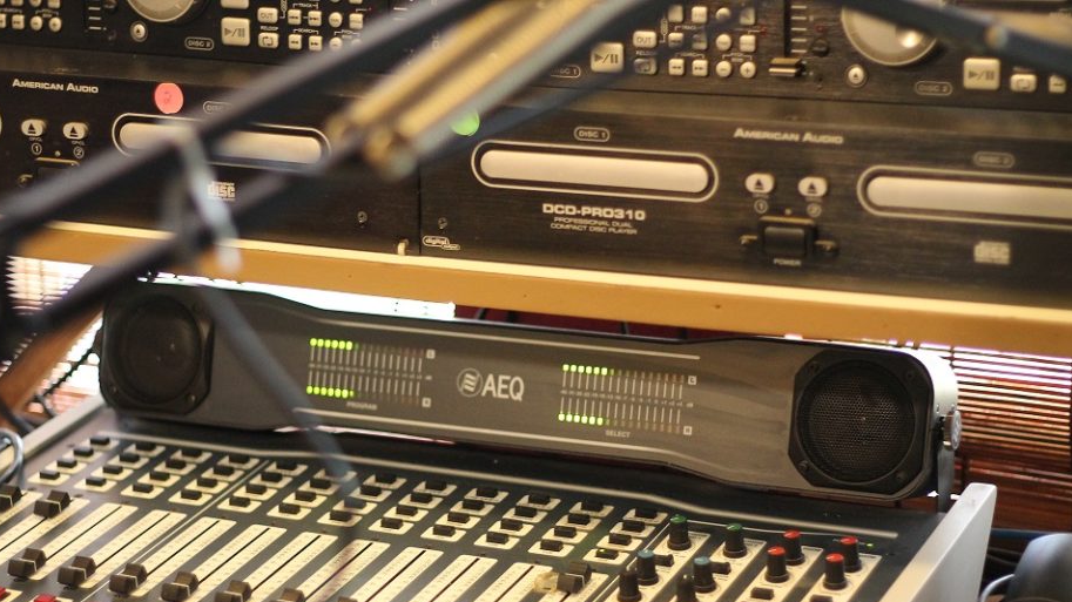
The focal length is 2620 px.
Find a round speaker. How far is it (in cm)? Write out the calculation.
Location: (857, 426)
Endpoints: (797, 378), (916, 474)
Apparent size = sqrt((916 - 797)^2 + (474 - 378)^2) = 153 px
True size ≈ 8.5 cm
Distance = focal length * true size / apparent size = 2620 * 8.5 / 153 = 145.6 cm
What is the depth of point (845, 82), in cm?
132.6
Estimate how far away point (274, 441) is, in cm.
157.3
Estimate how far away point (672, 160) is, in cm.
136.2
